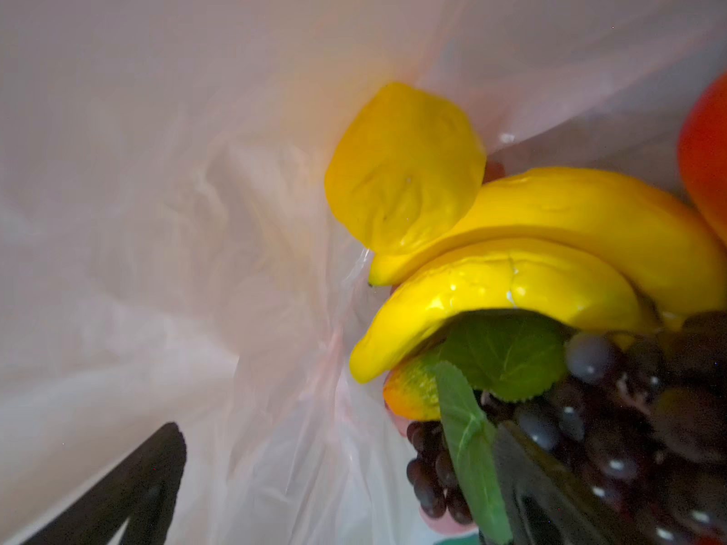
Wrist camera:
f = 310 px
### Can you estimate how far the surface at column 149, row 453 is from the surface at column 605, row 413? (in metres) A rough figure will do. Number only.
0.15

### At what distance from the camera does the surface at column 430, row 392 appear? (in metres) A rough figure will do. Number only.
0.21

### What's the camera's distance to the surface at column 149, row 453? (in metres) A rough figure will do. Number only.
0.08

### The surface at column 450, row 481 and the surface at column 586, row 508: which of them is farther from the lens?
surface at column 450, row 481

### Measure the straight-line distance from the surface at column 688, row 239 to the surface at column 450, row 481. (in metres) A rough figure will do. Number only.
0.17

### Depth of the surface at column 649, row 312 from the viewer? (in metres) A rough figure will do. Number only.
0.13

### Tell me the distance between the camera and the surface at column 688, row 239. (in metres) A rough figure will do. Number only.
0.12

